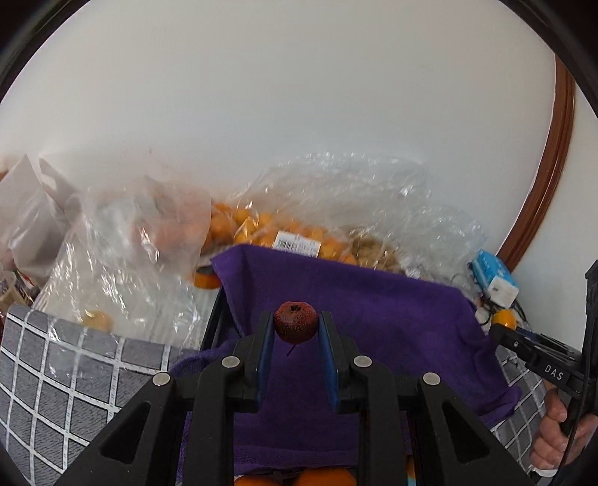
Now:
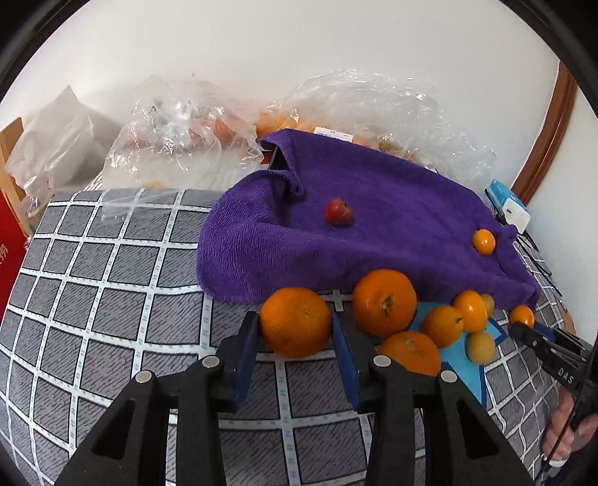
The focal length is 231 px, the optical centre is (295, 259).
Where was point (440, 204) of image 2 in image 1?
[418, 315]
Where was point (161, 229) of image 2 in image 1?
[106, 389]
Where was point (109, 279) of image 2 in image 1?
[71, 431]
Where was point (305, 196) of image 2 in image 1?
hidden
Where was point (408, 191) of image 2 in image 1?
[382, 308]
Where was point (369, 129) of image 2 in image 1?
[342, 227]
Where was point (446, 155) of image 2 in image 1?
[430, 243]
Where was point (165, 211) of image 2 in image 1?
[107, 366]
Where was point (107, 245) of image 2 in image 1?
[63, 393]
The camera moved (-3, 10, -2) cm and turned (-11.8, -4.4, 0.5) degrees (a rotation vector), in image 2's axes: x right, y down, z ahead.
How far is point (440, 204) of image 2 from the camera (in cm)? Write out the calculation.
In image 1: (418, 315)
Lens distortion: too large to triangulate
Depth ≈ 28.7 cm
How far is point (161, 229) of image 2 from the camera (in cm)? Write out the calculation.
In image 1: (106, 389)
Lens distortion: too large to triangulate
Depth ≈ 15.9 cm
